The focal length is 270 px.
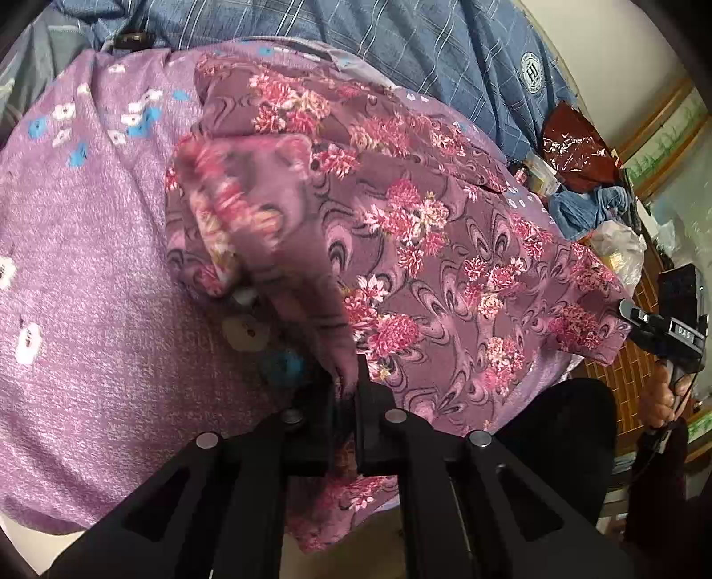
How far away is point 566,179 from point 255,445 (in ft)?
3.006

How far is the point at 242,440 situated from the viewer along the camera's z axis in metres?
0.062

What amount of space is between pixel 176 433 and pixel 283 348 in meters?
0.055

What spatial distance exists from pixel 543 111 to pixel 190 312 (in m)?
0.894

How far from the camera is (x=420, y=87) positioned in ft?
1.285

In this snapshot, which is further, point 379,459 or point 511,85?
point 511,85

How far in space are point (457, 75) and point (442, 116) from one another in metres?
0.116

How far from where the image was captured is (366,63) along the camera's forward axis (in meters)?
0.322

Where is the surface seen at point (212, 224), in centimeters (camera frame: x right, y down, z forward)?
(-4.8, -2.5, 9.0)

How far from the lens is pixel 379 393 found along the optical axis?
8.9 centimetres

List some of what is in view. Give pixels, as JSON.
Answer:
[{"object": "crumpled red plastic bag", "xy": [578, 151]}, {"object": "knotted blue cloth", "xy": [587, 205]}]

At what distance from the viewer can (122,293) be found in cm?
8.2

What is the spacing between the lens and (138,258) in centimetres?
9.1

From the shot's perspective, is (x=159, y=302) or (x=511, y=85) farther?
(x=511, y=85)

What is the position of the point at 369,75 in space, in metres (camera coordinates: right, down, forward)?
(0.040, -0.335, 0.327)

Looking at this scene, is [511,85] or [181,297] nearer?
[181,297]

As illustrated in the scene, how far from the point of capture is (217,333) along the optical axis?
100 mm

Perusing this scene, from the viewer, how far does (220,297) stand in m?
0.099
